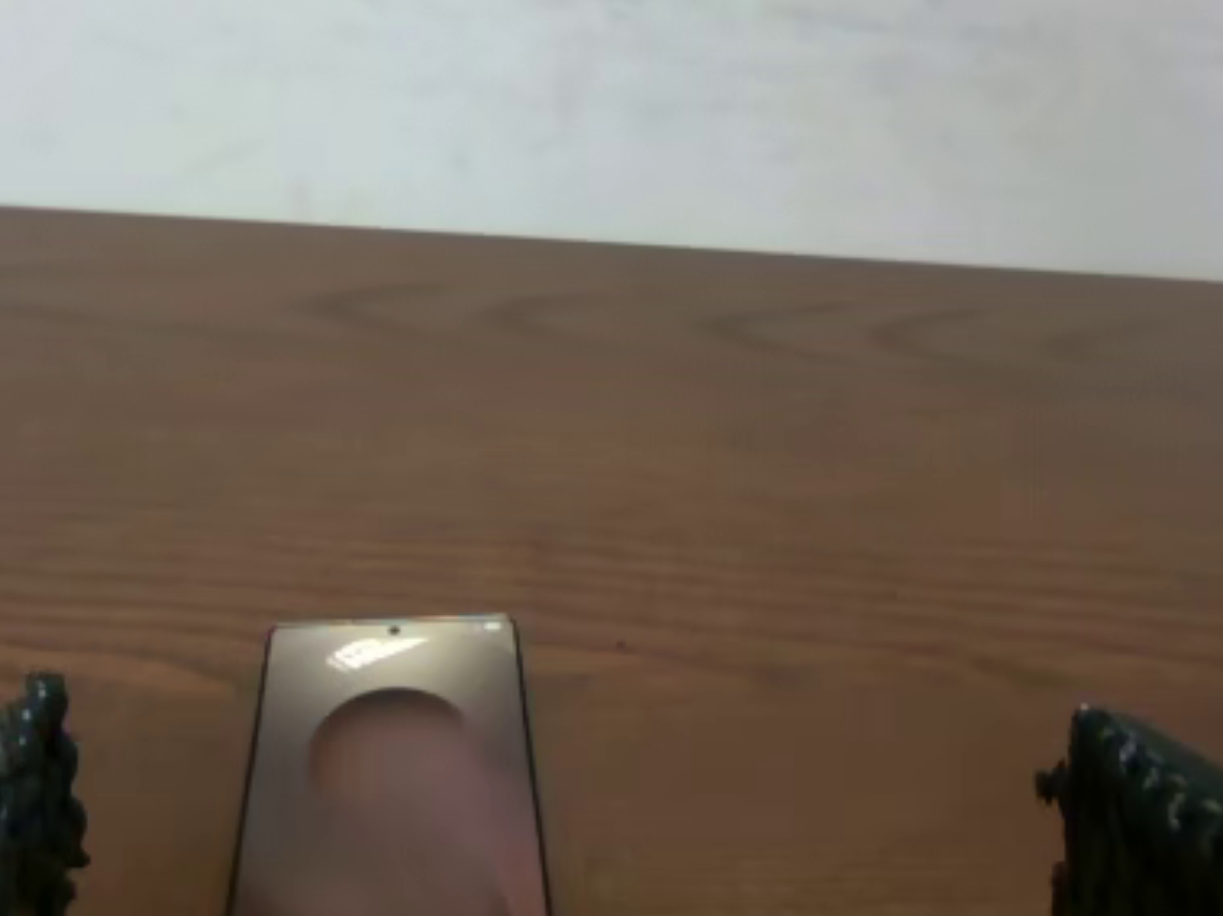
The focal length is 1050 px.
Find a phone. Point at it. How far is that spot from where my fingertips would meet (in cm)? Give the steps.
Where the fingertips would meet: pixel (585, 765), depth: about 9.5 cm
Phone: pixel (388, 882), depth: about 26.0 cm
Forward = object depth - fingertip depth = 26.0 - 9.5 = 16.5 cm
Right of the fingertips: about -5.1 cm
Down from the fingertips: about 8.8 cm
Distance = sqrt(forward^2 + right^2 + down^2) = sqrt(16.5^2 + (-5.1)^2 + 8.8^2) = 19.4 cm
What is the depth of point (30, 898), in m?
0.088
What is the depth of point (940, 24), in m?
0.583
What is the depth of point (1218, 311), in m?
0.654
